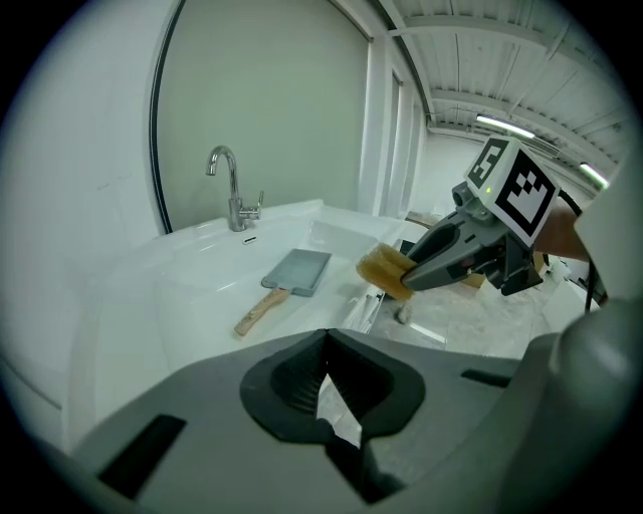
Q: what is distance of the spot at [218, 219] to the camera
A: 46.7cm
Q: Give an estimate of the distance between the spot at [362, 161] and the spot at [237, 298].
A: 157.7cm
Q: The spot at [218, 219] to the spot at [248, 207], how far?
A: 12.5cm
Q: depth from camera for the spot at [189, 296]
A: 33.1cm
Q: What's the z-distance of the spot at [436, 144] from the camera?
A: 272.0cm
